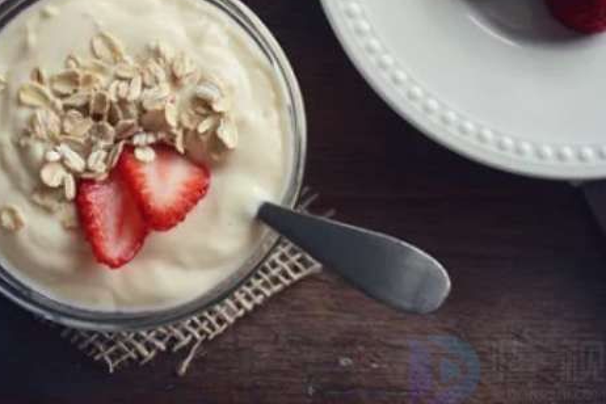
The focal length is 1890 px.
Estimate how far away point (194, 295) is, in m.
0.589
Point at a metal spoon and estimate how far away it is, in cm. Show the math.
Position in the image: (366, 259)
Endpoints: (260, 209), (446, 297)
Size in the image = √((446 - 260)² + (297 - 209)²) = 206 px
Real size ≈ 6.1 cm
Distance from the camera = focal length × real size / size in the image = 1890 × 6.1 / 206 = 56.0 cm
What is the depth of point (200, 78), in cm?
58.1
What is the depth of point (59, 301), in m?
0.592
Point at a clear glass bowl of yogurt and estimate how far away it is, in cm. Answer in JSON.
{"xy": [8, 168], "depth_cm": 58.3}
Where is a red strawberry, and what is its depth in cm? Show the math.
Position in the image: (110, 219)
Endpoints: (99, 182), (125, 262)
Size in the image = √((125 - 99)² + (262 - 182)²) = 84 px
Real size ≈ 2.6 cm
Distance from the camera = focal length × real size / size in the image = 1890 × 2.6 / 84 = 58.5 cm
